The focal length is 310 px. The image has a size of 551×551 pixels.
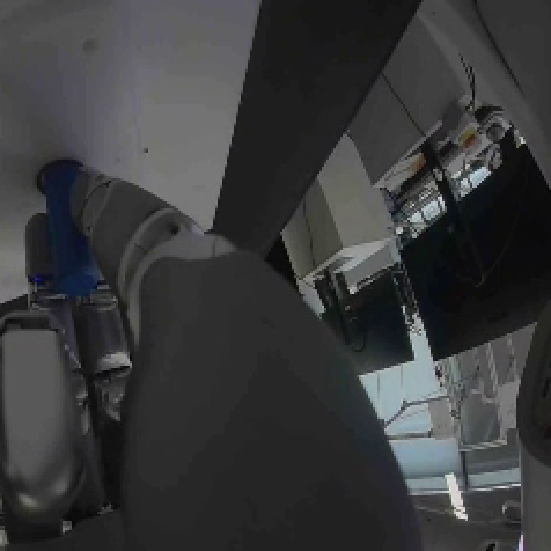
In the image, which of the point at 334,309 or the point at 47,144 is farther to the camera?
the point at 334,309

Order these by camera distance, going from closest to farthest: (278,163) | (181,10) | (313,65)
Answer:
(181,10) → (313,65) → (278,163)

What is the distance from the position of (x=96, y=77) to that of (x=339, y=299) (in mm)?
1704

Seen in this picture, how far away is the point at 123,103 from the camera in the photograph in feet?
0.321

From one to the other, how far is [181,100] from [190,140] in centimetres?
2.5

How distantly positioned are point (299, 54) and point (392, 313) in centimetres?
150.1

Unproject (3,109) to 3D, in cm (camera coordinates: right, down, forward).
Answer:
(-7.9, -4.6, 6.7)

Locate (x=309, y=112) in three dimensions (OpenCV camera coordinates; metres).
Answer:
(0.022, -0.072, 0.172)

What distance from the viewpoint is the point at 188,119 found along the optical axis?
129 mm

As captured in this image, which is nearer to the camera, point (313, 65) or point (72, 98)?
point (72, 98)

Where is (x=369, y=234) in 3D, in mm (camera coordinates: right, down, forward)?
(473, -163, 1583)

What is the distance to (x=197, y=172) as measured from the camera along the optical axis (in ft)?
0.546

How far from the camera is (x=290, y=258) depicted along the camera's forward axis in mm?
1558

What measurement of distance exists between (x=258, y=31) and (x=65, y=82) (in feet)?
0.237

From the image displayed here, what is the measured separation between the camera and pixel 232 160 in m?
0.176

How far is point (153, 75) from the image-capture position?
0.100 meters

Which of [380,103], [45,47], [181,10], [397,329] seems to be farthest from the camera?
[397,329]

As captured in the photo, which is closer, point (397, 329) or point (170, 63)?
point (170, 63)

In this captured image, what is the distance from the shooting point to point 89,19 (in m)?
0.067

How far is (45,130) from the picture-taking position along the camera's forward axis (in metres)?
0.084

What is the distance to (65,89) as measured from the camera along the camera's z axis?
7.8cm

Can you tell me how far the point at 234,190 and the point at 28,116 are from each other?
0.462 feet
